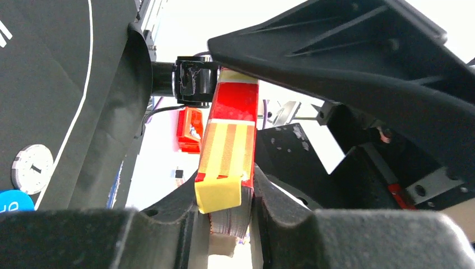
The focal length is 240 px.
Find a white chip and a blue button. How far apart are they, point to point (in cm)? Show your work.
White chip: pixel (32, 167), depth ≈ 19.0 cm
Blue button: pixel (15, 200), depth ≈ 17.1 cm
Offset across the image ≈ 2.1 cm
Depth offset = 19.0 - 17.1 = 1.9 cm
Straight-line distance = √(offset across the image² + depth offset²) = √(2.1² + 1.9²) = 2.8 cm
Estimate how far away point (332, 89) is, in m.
0.097
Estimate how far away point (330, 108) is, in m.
0.179
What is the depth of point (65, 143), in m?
0.233
